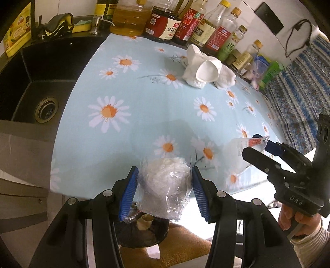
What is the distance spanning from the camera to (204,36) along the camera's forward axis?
0.31 metres

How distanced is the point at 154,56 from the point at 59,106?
356 millimetres

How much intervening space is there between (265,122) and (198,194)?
1.613 feet

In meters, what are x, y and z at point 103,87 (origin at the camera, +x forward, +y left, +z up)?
(0.186, 0.106, 0.085)

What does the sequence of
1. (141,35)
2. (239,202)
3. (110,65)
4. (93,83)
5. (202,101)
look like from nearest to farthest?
(239,202) < (93,83) < (110,65) < (202,101) < (141,35)

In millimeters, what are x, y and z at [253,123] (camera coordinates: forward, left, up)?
(332, -280, 45)

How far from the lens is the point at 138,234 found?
16.74 inches

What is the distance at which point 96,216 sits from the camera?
5.3cm

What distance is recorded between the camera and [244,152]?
0.13 meters

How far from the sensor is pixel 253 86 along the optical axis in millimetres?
467

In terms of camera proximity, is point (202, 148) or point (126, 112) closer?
point (126, 112)

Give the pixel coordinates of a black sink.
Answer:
(39, 82)

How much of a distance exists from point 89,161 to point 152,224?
19.32 inches

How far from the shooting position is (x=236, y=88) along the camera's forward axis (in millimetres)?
379

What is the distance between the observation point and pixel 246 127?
300mm

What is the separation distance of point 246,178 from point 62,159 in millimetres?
330

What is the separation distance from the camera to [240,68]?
385mm

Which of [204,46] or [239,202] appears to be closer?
[239,202]
